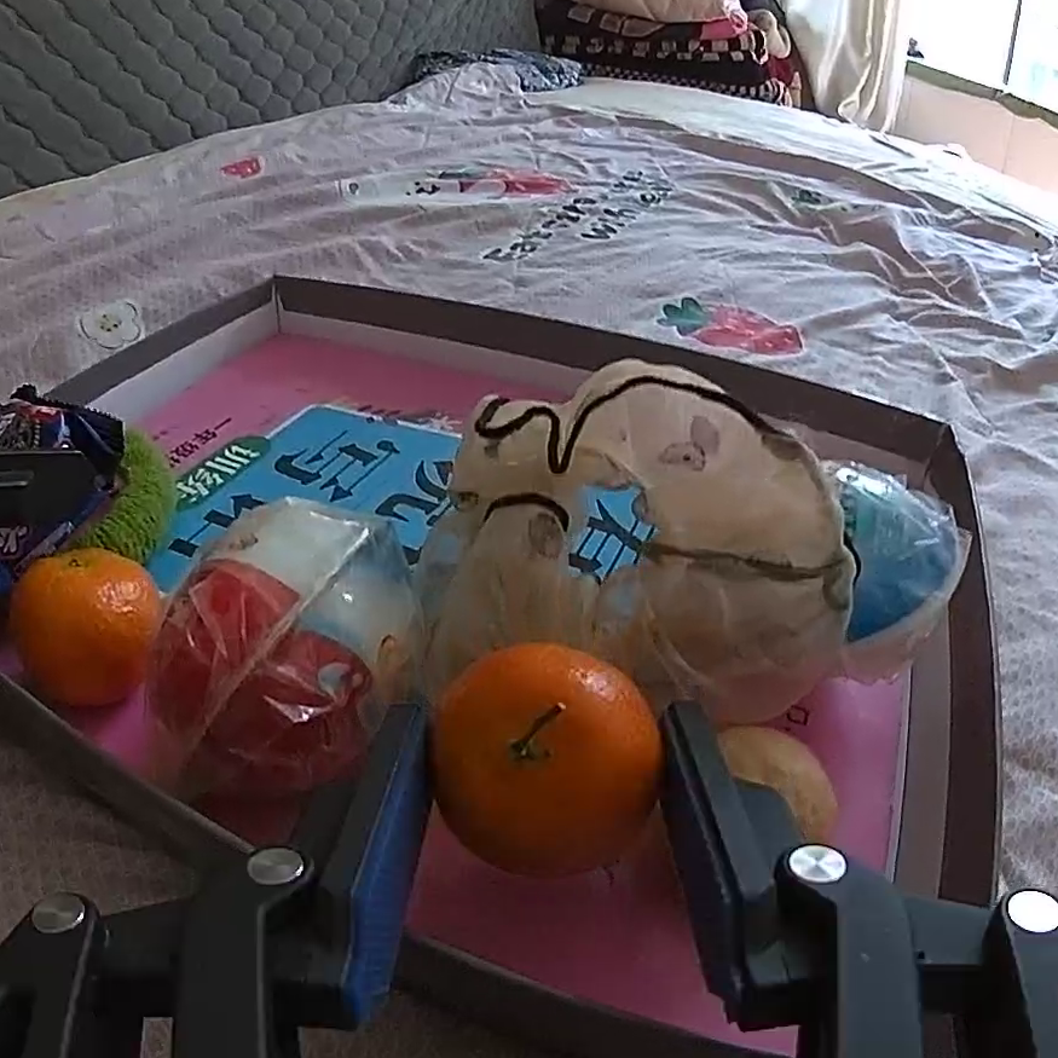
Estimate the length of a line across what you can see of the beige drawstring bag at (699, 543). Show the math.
Real span ≈ 8.0 cm
Edges: (441, 520), (853, 558)
Span in the image = √((853 - 441)² + (558 - 520)²) = 414 px
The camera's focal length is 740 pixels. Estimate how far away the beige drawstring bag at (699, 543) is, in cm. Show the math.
Depth = focal length · real span / span in the image = 740 · 8.0 / 414 = 14.3 cm
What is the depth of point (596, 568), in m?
0.133
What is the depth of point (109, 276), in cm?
36.3
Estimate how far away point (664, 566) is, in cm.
13.0
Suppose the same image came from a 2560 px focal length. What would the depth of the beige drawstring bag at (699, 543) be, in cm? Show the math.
Depth = focal length · real span / span in the image = 2560 · 8.0 / 414 = 49.5 cm
